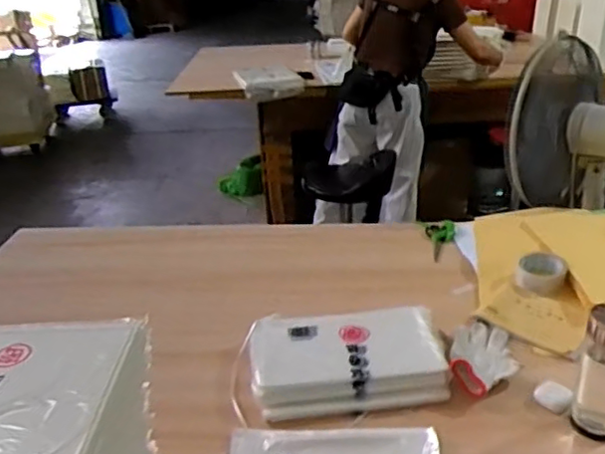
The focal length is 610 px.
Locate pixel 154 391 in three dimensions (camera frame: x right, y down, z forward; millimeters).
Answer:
(-260, 290, 1077)

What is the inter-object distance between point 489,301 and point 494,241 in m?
0.23

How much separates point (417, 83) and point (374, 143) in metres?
0.35

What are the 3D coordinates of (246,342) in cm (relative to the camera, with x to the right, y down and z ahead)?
(-9.9, 20.4, 108.1)

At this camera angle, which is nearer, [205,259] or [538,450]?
[538,450]

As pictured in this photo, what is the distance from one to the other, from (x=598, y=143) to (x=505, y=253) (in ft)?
1.51

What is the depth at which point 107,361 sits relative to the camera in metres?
0.60

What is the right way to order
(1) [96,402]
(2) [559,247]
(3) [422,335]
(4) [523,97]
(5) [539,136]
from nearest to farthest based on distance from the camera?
(1) [96,402]
(3) [422,335]
(2) [559,247]
(4) [523,97]
(5) [539,136]

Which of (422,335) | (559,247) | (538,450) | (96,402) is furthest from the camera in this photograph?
(559,247)

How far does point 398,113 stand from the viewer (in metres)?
2.76

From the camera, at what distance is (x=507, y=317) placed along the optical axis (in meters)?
1.16

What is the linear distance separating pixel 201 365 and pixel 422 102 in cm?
193.0

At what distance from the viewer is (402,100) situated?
2.71 m

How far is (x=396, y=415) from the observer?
0.93 m

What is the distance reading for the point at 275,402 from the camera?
95.2 cm

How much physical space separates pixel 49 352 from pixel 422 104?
2394 mm

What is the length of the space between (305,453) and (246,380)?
0.18 m

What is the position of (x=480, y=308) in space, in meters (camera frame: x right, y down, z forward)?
(0.346, 0.158, 1.198)

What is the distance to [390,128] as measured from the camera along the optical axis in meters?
2.83

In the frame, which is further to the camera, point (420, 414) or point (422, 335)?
point (422, 335)

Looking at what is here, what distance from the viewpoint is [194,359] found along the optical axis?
115.2cm

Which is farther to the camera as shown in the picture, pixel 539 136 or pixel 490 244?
pixel 539 136

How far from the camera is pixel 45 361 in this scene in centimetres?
61.4
